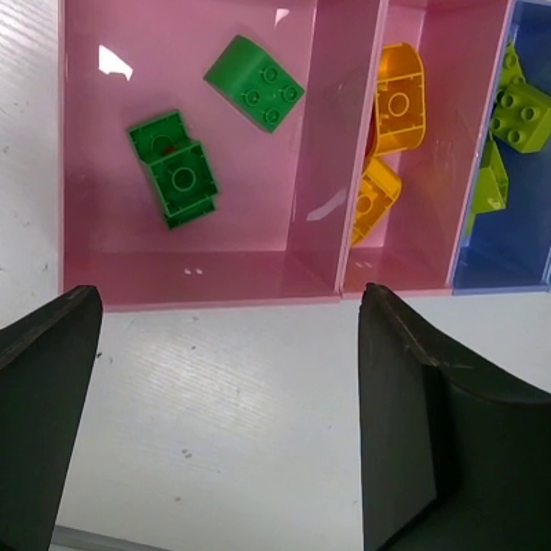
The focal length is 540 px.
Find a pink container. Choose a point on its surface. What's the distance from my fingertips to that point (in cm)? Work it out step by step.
Where the fingertips would meet: pixel (206, 301), depth ≈ 14.9 cm
Pink container: pixel (150, 8), depth ≈ 29.1 cm
Ahead = object depth − fingertip depth = 29.1 − 14.9 = 14.2 cm
Right of the fingertips ≈ -3.6 cm
Down from the fingertips ≈ -14.2 cm
Total distance = √(ahead² + right² + down²) = √(14.2² + (-3.6)² + (-14.2)²) = 20.4 cm
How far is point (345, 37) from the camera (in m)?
0.287
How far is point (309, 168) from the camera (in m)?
0.329
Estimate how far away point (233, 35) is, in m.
0.308
